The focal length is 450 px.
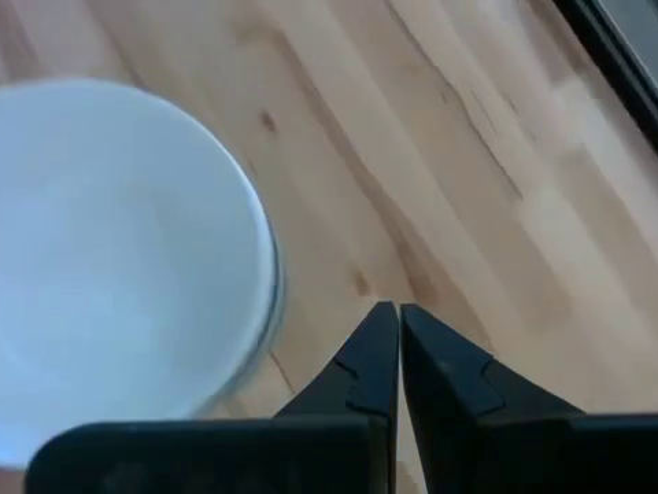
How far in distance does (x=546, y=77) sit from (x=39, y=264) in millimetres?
385

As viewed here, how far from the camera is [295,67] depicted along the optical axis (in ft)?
1.190

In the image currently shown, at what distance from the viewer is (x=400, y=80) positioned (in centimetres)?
36.3

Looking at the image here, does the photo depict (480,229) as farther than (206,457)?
Yes

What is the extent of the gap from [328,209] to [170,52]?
17.7cm

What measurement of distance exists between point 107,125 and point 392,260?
20.8 centimetres

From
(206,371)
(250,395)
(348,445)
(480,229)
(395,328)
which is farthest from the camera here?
(480,229)

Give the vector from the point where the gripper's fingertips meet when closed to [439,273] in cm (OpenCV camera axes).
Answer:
(6.5, 0.2, 23.0)

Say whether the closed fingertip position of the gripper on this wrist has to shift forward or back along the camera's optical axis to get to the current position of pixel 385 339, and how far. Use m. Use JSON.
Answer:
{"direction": "back", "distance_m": 0.025}

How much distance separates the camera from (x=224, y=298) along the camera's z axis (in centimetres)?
20.0

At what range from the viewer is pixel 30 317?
0.710ft

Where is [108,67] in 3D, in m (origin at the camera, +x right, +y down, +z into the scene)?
(-0.170, -0.139, 0.358)

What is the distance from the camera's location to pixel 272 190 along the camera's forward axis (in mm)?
346

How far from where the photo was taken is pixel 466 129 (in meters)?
0.358

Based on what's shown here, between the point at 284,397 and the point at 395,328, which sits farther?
the point at 284,397

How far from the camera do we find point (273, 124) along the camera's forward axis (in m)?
0.355

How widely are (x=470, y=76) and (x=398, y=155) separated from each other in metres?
0.096

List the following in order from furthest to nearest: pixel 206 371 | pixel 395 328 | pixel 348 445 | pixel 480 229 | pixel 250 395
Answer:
pixel 480 229 > pixel 250 395 > pixel 206 371 > pixel 395 328 > pixel 348 445

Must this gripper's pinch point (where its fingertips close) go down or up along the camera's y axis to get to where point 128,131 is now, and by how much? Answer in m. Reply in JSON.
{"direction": "up", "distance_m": 0.071}

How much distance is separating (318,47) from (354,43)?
0.098 feet

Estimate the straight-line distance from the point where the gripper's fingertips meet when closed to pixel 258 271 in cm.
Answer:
10.1

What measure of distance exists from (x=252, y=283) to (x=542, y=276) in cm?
24.6

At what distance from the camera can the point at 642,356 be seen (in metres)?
0.329

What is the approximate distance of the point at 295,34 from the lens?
0.367m

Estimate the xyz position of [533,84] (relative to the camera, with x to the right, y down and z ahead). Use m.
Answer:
(0.174, -0.138, 0.365)

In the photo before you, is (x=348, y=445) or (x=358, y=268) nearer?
(x=348, y=445)

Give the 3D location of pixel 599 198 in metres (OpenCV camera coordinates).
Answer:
(0.223, -0.040, 0.350)
